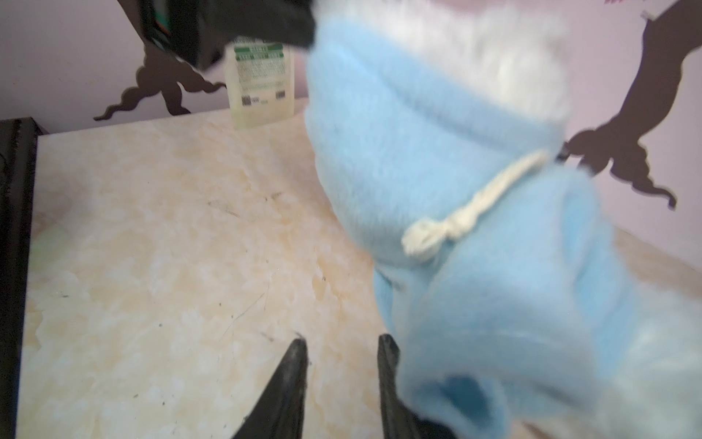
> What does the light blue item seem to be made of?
Soft plush fabric
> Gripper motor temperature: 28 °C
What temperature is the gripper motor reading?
The gripper motor is reading 28 °C.
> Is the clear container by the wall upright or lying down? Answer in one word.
Upright
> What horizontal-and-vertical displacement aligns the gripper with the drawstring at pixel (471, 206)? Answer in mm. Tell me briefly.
The offset is 39 mm to the right and 55 mm up.
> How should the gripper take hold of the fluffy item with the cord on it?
Gently, by its thick middle
